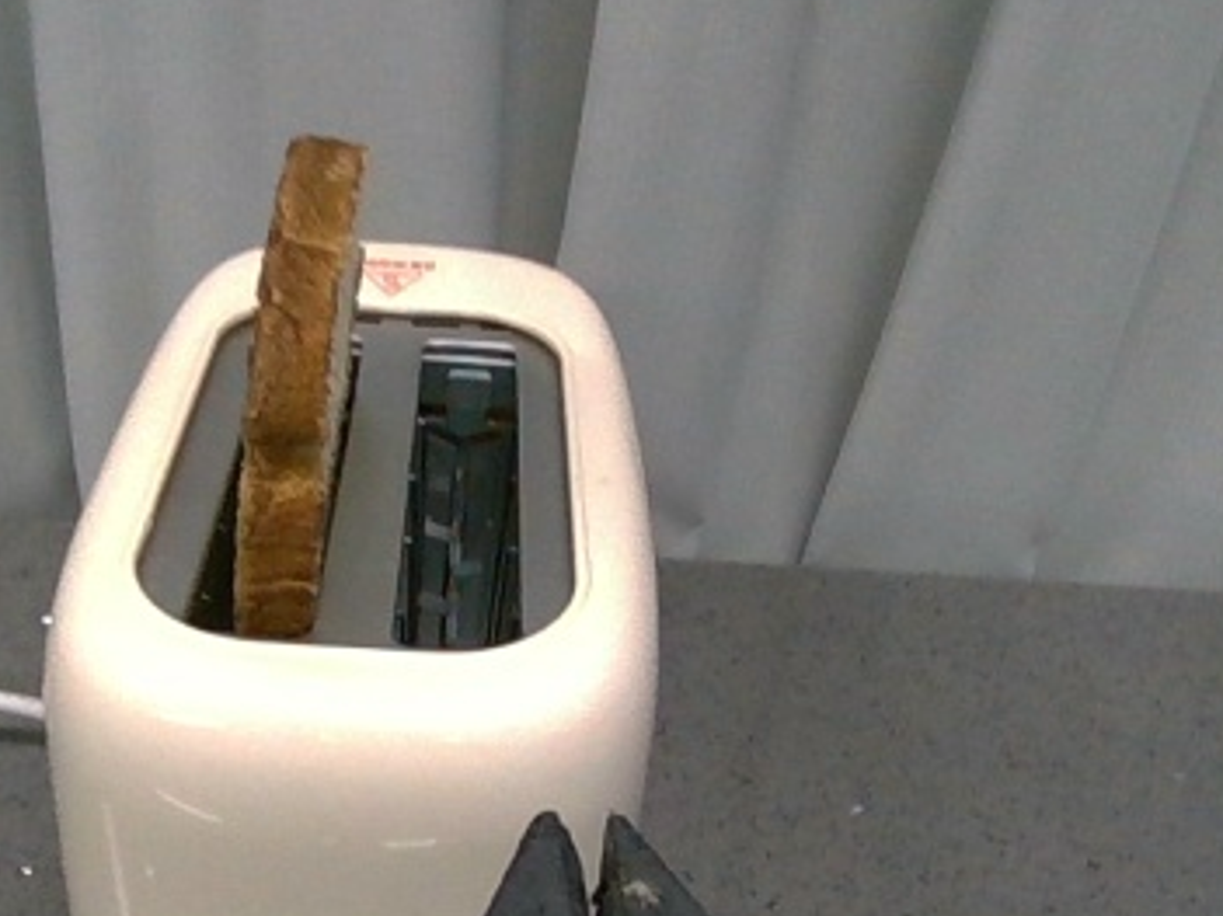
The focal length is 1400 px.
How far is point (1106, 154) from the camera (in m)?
0.47
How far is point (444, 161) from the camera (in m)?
0.50
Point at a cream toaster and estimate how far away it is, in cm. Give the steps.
Location: (290, 816)
Opposite edges: (50, 719), (649, 719)
Size in pixels = 649 − 50 = 599 px
True size ≈ 11.8 cm
Distance = focal length × true size ÷ size in pixels = 1400 × 11.8 ÷ 599 = 27.6 cm
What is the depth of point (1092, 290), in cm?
50.0
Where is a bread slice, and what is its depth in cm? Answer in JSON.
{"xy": [308, 287], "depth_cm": 24.7}
